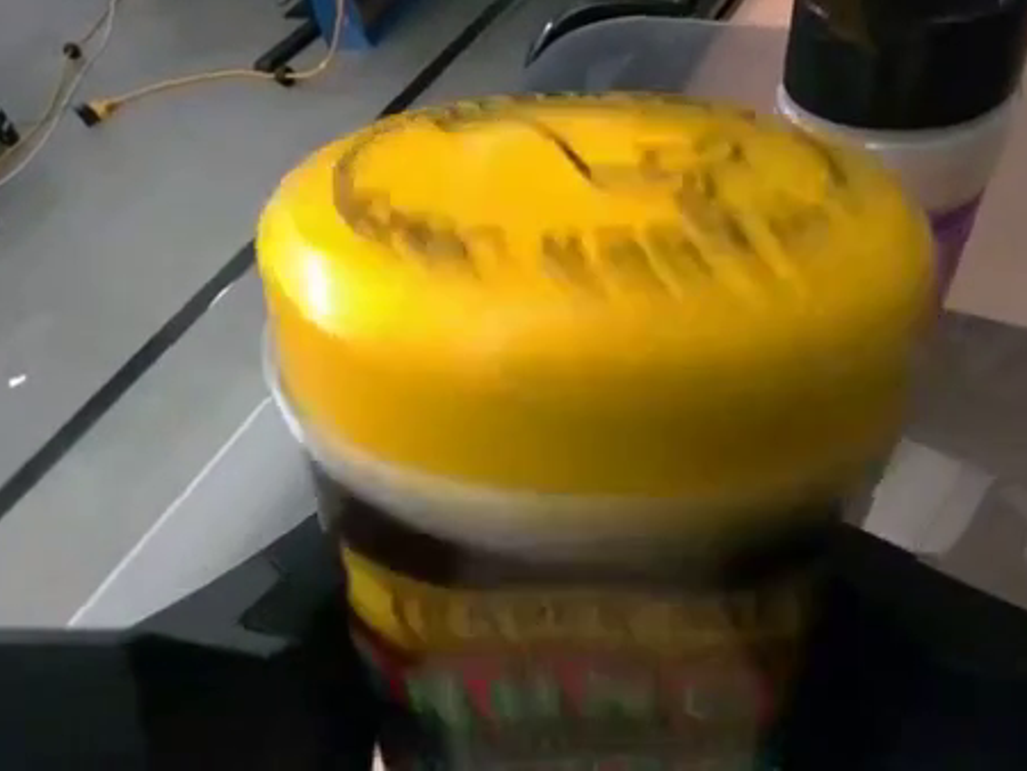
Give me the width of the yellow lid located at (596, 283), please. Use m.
0.05
